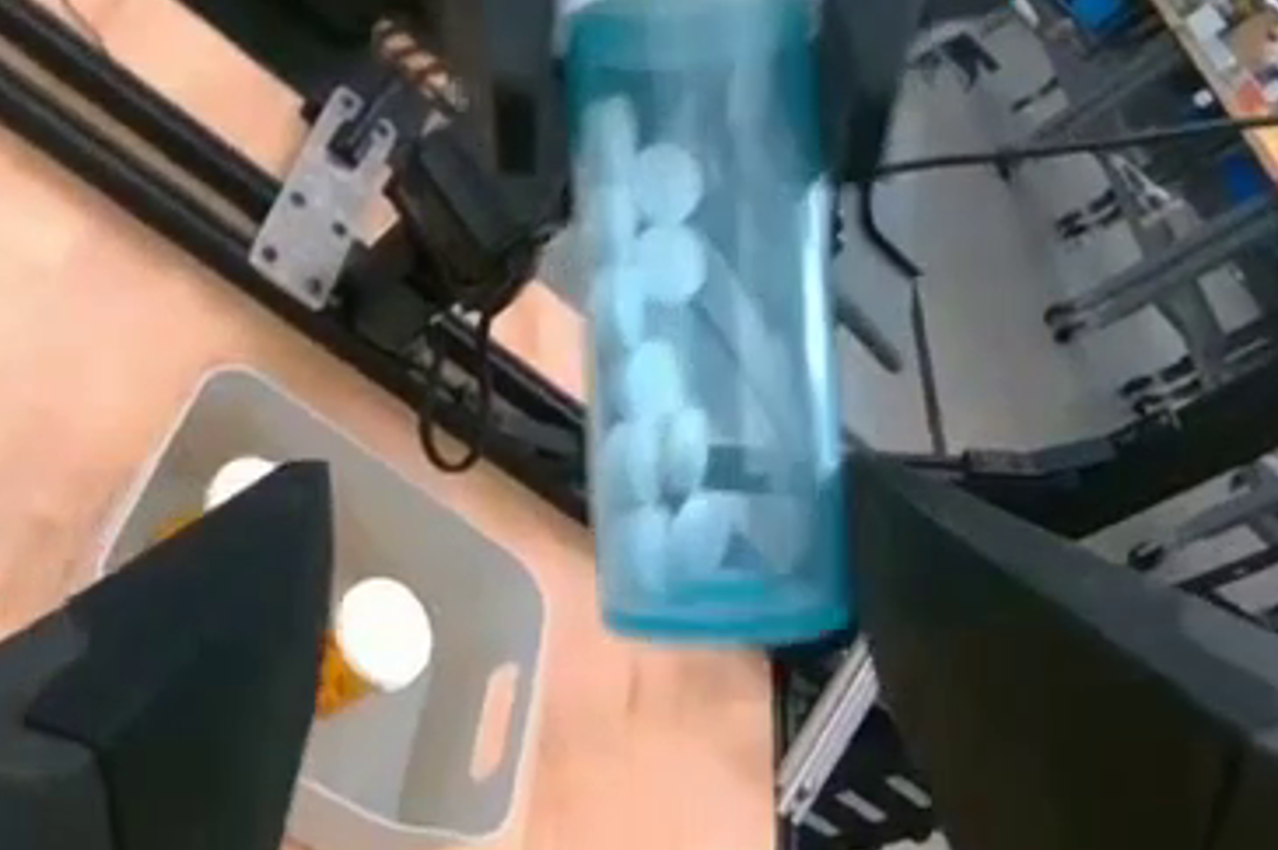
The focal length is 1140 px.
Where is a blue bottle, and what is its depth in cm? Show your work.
Pixel: (698, 278)
Opposite edges: (582, 276), (827, 268)
Apparent size = √((827 - 582)² + (276 - 268)²) = 245 px
Real size ≈ 2.2 cm
Depth = focal length · real size / apparent size = 1140 · 2.2 / 245 = 10.2 cm
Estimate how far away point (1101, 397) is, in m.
4.102
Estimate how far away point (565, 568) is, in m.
0.675
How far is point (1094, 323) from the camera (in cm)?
428.0
